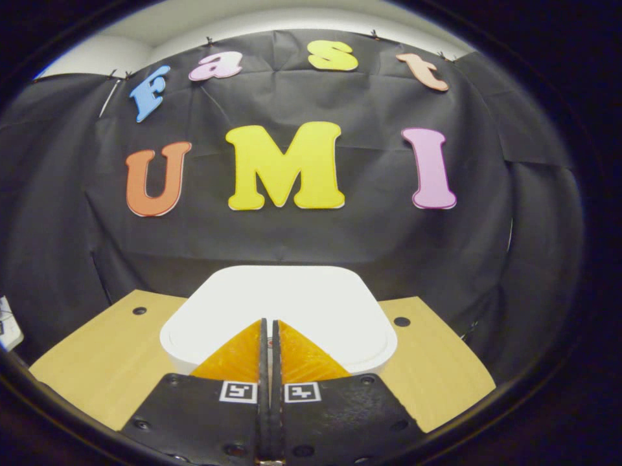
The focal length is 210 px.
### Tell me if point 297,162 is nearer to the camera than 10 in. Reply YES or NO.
NO

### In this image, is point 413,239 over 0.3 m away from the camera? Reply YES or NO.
YES

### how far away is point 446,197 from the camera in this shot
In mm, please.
Close to 569 mm.

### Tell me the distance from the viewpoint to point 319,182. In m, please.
Roughly 0.60 m.

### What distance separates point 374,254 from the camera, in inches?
It's 25 in away.

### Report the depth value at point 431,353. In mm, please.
The camera is 386 mm from point 431,353.

